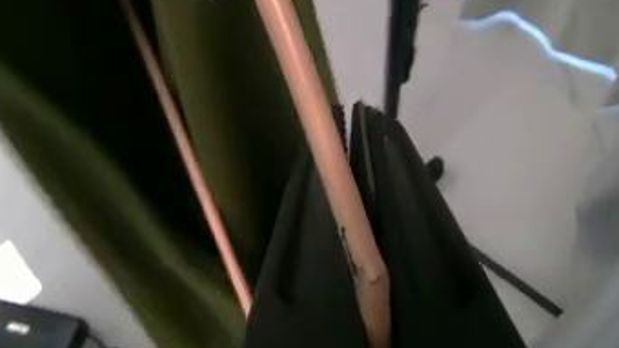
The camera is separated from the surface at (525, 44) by 5 ft.
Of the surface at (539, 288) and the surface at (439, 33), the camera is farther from the surface at (439, 33).
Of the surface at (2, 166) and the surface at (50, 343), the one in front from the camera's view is the surface at (50, 343).
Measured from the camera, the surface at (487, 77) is 5 ft away.
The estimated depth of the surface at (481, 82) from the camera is 5 ft.
